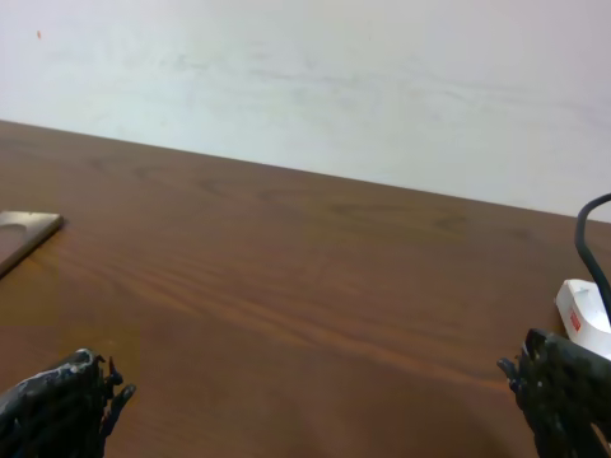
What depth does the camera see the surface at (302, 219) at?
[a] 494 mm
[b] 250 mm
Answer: a
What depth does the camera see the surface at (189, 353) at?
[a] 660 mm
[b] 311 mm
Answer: b
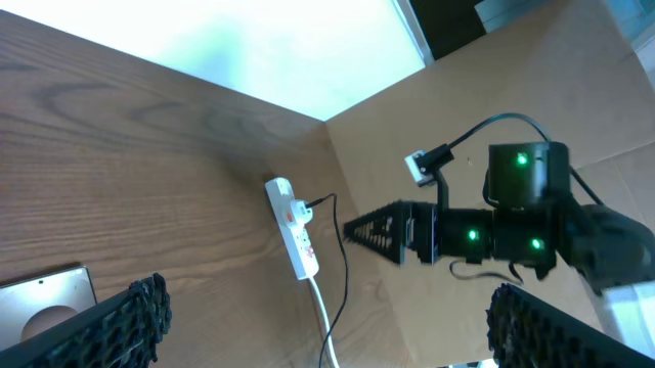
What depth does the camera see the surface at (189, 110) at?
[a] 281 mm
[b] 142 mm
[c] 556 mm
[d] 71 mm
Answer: c
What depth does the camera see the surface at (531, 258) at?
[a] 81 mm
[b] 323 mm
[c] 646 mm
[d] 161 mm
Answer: b
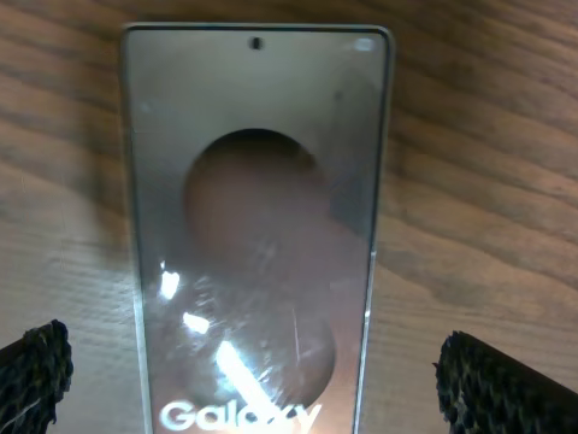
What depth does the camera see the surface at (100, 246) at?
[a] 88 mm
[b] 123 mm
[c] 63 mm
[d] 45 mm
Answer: b
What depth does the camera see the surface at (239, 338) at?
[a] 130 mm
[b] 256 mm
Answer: a
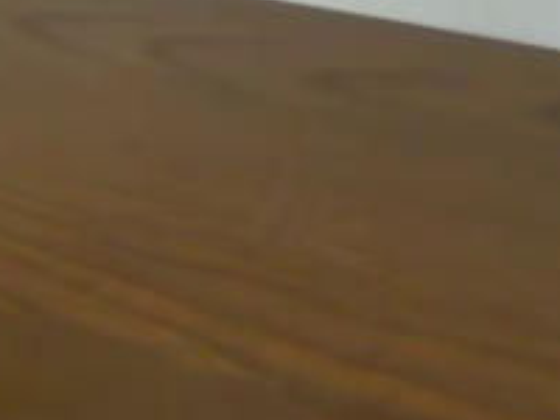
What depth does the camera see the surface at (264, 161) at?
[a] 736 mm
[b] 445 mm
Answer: b
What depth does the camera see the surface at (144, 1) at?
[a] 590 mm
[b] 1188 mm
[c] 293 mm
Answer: a
